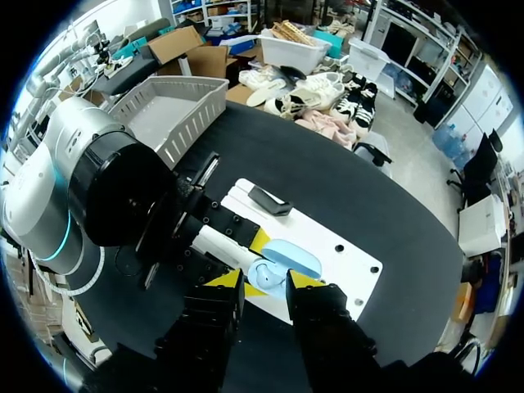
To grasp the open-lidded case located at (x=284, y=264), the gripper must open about 1.7 centimetres.
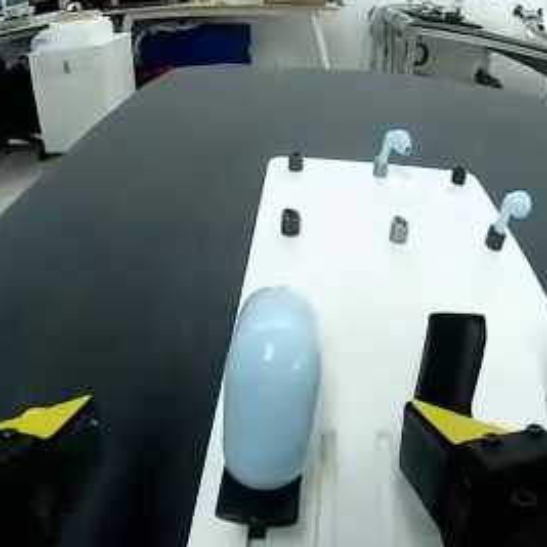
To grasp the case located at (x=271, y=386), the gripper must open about 2.3 centimetres.
